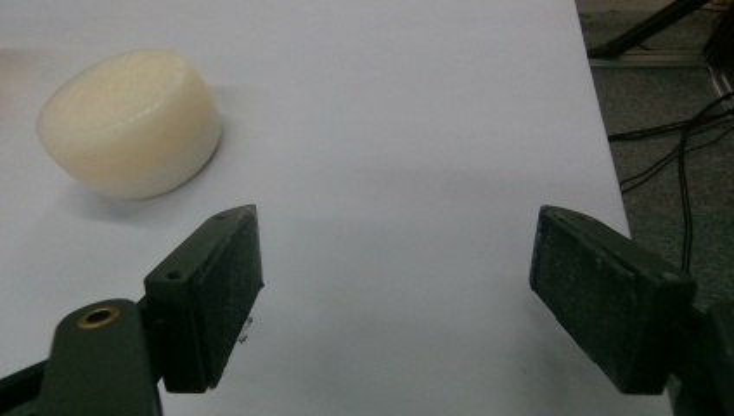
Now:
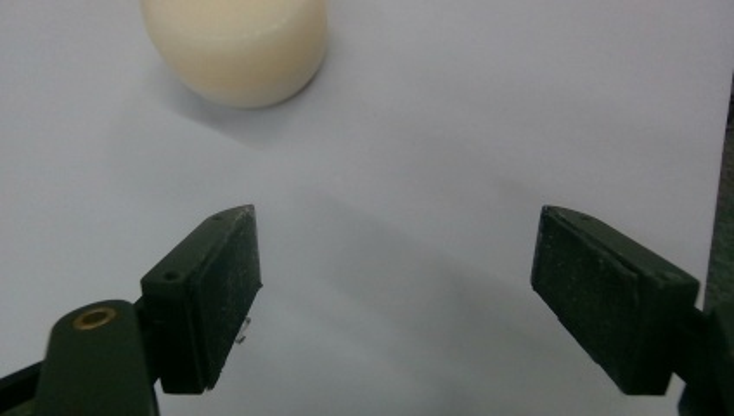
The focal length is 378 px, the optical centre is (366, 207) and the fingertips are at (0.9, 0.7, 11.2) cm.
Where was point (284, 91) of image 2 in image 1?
[184, 169]
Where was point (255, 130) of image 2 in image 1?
[160, 214]
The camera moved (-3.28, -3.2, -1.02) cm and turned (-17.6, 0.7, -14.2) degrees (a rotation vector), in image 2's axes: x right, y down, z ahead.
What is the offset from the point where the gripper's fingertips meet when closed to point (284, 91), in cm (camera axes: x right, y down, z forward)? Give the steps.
In image 1: (184, 169)
Lens distortion: small
With the camera's turn undone = (184, 169) rotated by (17.6, -0.7, 14.2) degrees = (191, -7)
Parallax in y = -7 - 91 = -98 px
Pixels from centre = -7 - 207 = -214 px
Depth = (focal length * move down - pixels from centre * move ahead) / parallax = (378 * (-3.2) - (-214) * (-1.02)) / (-98) = (-1209.6 - 218.28) / (-98) = -1427.88 / (-98) = 14.6 cm
Right of the camera = (x - centre x) * depth / focal length = (284 - 366) * 14.6 / 378 = -3.2 cm
Down from the camera = (y - centre y) * depth / focal length = (91 - 207) * 14.6 / 378 = -4.5 cm
From the fingertips = (right, down, depth) - fingertips = (-3.2, -4.5, 14.6) - (0.9, 0.7, 11.2) = (-4.1, -5.2, 3.4) cm
Would closing now pinch that exact spot? no
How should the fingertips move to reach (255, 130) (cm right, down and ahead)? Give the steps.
In image 1: (160, 214)
Lens distortion: small
With the camera's turn undone = (160, 214) rotated by (17.6, -0.7, 14.2) degrees = (160, 39)
Parallax in x = 160 - 255 = -95 px
Pixels from centre = 160 - 366 = -206 px
Depth = (focal length * move right - pixels from centre * move ahead) / parallax = (378 * (-3.28) - (-206) * (-1.02)) / (-95) = (-1239.84 - 210.12) / (-95) = -1449.96 / (-95) = 15.3 cm
Right of the camera = (x - centre x) * depth / focal length = (255 - 366) * 15.3 / 378 = -4.5 cm
Down from the camera = (y - centre y) * depth / focal length = (130 - 207) * 15.3 / 378 = -3.1 cm
From the fingertips = (right, down, depth) - fingertips = (-4.5, -3.1, 15.3) - (0.9, 0.7, 11.2) = (-5.4, -3.8, 4.1) cm
Would closing now pinch that exact spot? no
